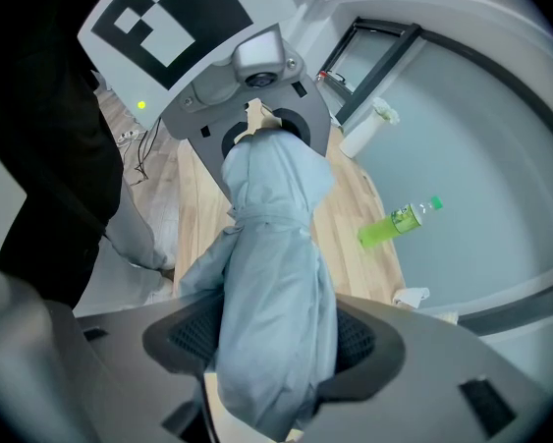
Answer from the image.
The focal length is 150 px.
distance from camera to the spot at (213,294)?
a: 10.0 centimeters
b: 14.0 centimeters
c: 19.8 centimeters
a
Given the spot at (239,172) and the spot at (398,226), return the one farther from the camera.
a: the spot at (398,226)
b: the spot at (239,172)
a
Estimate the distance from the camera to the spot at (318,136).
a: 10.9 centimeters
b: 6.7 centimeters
a
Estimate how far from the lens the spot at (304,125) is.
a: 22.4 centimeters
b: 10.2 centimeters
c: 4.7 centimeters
b
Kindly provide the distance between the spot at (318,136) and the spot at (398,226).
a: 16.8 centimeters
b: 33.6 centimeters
b
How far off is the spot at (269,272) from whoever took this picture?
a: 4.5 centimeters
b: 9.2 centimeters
b
